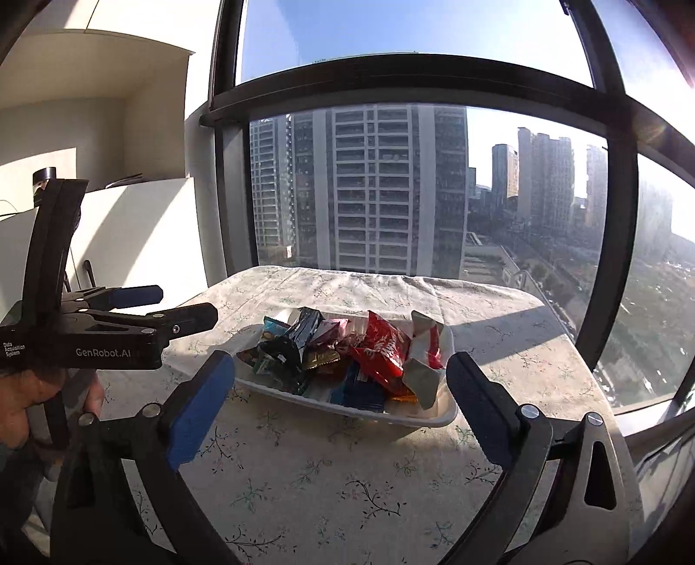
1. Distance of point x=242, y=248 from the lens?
It's roughly 787 mm from the lens.
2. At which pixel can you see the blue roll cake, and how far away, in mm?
I can't tell, because I don't see any blue roll cake.
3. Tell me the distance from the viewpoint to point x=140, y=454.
That's 45 mm.
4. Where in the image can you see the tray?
x=435, y=420
